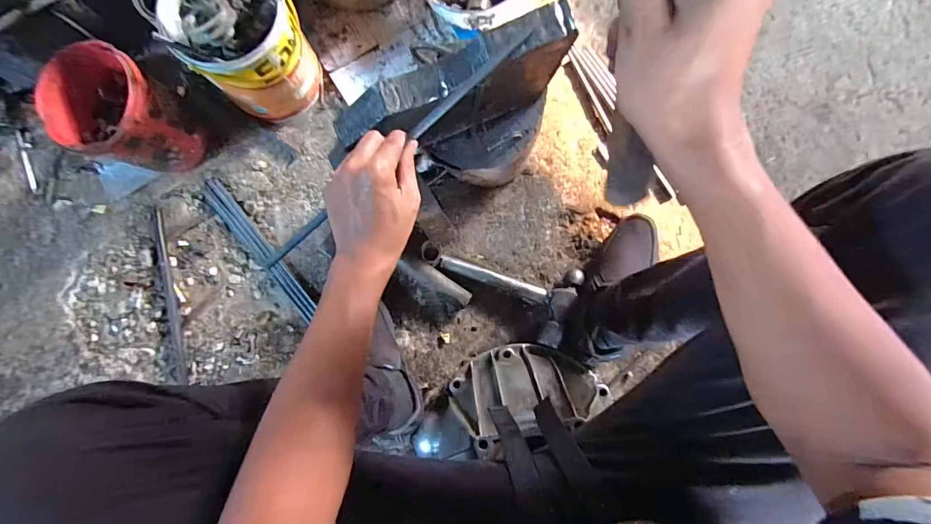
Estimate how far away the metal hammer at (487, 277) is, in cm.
71.4
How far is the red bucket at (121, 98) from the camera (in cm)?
67.7
